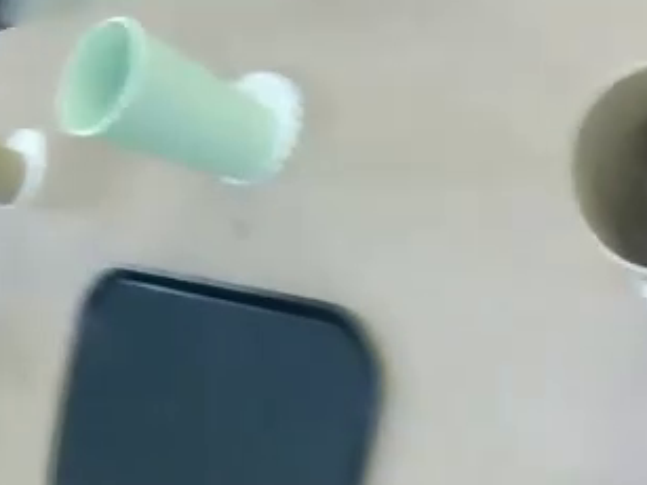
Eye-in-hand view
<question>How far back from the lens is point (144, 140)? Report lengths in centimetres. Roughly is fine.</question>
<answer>around 51 centimetres</answer>
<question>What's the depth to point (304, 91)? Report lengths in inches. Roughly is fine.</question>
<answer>around 24 inches</answer>
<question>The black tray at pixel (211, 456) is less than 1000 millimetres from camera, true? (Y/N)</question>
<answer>Y</answer>
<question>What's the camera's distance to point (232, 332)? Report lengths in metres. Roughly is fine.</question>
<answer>around 0.59 metres</answer>
